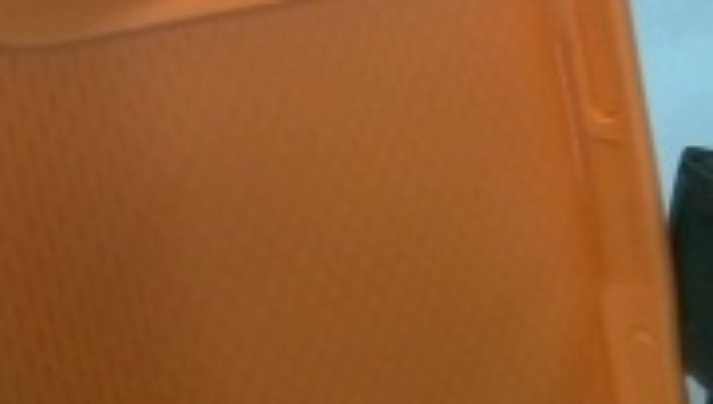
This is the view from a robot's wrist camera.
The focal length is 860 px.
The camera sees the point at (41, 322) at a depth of 3 in.
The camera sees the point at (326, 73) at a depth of 3 in.
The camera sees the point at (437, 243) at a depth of 4 in.
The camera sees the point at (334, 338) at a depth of 3 in.
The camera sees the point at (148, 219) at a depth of 3 in.
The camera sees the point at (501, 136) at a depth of 4 in.
